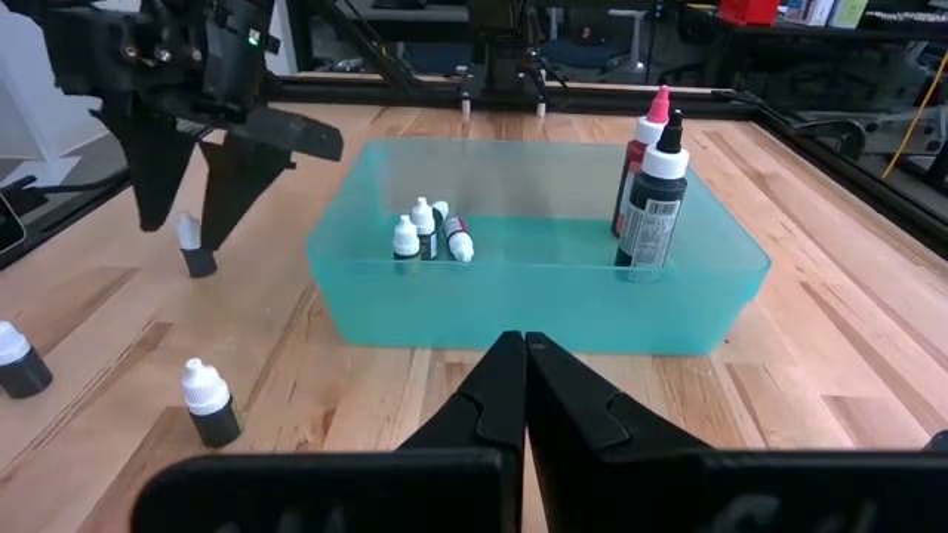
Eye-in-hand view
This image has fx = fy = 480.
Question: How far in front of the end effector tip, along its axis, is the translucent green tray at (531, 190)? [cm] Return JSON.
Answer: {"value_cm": 31.2}

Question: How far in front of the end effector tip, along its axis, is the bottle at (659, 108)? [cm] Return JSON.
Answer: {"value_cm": 26.9}

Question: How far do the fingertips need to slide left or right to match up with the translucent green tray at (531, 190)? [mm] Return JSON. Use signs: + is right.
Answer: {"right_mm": 32}

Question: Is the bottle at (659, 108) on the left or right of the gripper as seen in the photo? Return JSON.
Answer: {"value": "right"}

